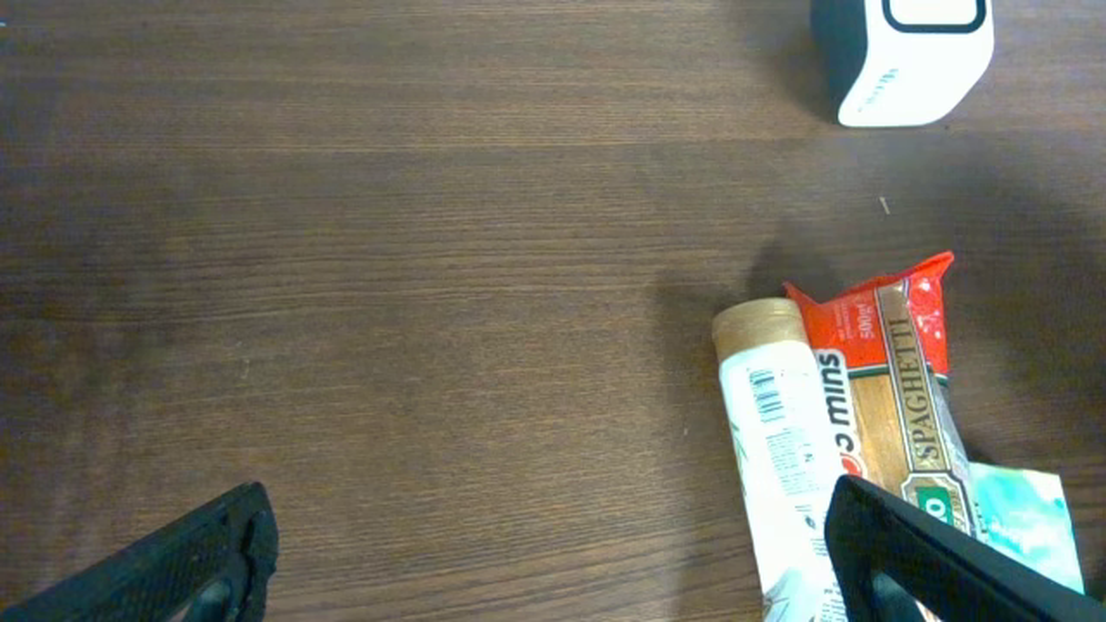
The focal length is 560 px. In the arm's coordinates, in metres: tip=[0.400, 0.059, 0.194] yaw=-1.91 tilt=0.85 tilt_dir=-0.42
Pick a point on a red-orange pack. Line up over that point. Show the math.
Red-orange pack: at (877, 336)
Spot straight below the gripper: (518, 531)
Gap right in the image ≈ 0.184 m
Gap up in the image ≈ 0.095 m
Image right, in the arm's axes = (cos(yaw), sin(yaw)) = (cos(-1.91), sin(-1.91)) = (-0.333, -0.943)
Image up, in the arm's axes = (-sin(yaw), cos(yaw)) = (0.943, -0.333)
Move = gap right × image right + gap up × image up = 0.184 × (-0.333, -0.943) + 0.095 × (0.943, -0.333) = (0.028, -0.205) m
Target = tip + move = (0.400, 0.059) + (0.028, -0.205) = (0.428, -0.146) m
Length of the move = √(0.028² + (-0.205)²) = 0.207 m
Lined up already (within 0.02 m)? 0.207 ≥ 0.02, so no
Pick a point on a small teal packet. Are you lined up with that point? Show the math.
Small teal packet: at (1020, 495)
Spot straight below the gripper: (518, 531)
Gap right in the image ≈ 0.258 m
Gap up in the image ≈ 0.017 m
Image right, in the arm's axes = (cos(yaw), sin(yaw)) = (cos(-1.91), sin(-1.91)) = (-0.333, -0.943)
Image up, in the arm's axes = (-sin(yaw), cos(yaw)) = (0.943, -0.333)
Move = gap right × image right + gap up × image up = 0.258 × (-0.333, -0.943) + 0.017 × (0.943, -0.333) = (-0.070, -0.249) m
Target = tip + move = (0.400, 0.059) + (-0.070, -0.249) = (0.330, -0.190) m
Length of the move = √((-0.070)² + (-0.249)²) = 0.259 m
Lined up (within 0.02 m)? 0.259 ≥ 0.02, so no
